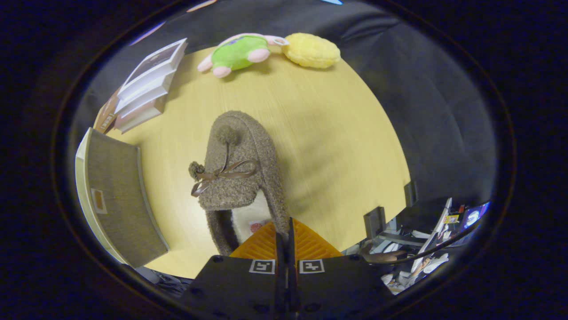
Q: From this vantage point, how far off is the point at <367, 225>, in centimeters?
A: Roughly 26.7 centimeters.
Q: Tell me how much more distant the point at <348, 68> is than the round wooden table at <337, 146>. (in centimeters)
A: 6.1 centimeters behind.
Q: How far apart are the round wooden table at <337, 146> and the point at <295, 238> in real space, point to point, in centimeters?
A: About 24.1 centimeters apart.
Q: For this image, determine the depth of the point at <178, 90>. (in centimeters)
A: Approximately 24.0 centimeters.
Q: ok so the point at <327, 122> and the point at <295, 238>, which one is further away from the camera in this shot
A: Looks like the point at <327, 122>.
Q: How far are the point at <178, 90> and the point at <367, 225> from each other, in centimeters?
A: Looks like 59.1 centimeters.
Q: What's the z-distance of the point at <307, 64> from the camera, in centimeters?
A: Around 29.4 centimeters.
